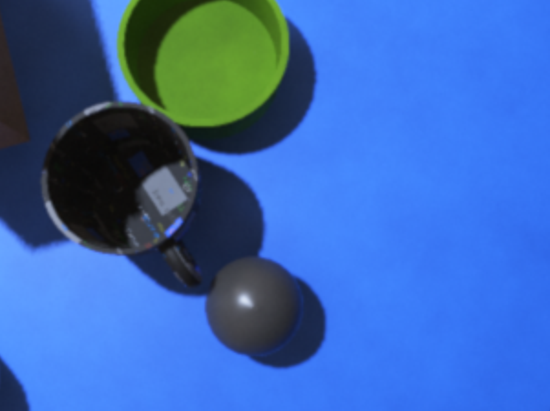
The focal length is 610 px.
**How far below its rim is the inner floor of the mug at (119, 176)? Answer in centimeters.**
7.3 centimetres

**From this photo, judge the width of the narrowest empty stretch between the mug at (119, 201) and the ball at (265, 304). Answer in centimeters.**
0.6 centimetres

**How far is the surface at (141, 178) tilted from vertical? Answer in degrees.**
90 deg

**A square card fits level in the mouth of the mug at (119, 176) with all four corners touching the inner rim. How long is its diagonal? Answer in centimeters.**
7.3 centimetres

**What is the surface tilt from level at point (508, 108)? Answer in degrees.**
0 deg

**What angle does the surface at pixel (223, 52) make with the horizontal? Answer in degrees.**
0 deg

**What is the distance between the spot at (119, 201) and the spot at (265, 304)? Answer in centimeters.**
11.8 centimetres

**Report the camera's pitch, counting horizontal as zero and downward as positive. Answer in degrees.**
83 deg

